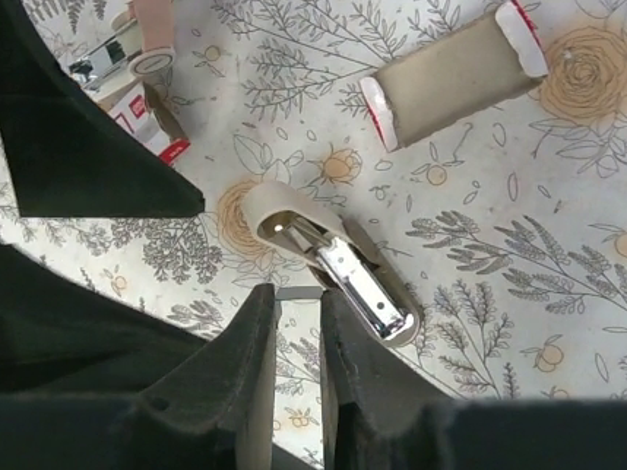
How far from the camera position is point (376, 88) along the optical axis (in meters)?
0.27

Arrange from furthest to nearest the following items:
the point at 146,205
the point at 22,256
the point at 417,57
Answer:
the point at 417,57 → the point at 146,205 → the point at 22,256

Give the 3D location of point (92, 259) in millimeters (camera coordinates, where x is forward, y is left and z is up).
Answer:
(333, 130, -14)

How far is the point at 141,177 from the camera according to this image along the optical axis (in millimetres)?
234

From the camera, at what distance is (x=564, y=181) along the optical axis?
0.845 feet

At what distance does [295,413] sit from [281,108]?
0.16 meters

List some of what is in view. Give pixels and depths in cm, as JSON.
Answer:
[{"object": "stapler", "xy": [329, 257], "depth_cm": 26.2}]

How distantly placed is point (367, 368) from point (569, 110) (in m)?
0.21

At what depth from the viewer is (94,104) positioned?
21.8 cm

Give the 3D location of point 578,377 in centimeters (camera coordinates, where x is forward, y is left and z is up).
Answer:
(26.5, -12.2, -6.6)

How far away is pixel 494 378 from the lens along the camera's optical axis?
276mm

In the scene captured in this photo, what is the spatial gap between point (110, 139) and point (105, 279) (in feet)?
0.45

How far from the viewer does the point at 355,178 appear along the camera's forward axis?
0.28m

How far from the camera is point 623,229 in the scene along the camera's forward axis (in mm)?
253

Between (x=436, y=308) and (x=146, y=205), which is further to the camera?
(x=436, y=308)

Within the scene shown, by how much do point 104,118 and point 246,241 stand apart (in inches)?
4.22

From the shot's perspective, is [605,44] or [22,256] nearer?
[22,256]

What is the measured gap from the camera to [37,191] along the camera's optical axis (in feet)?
0.76
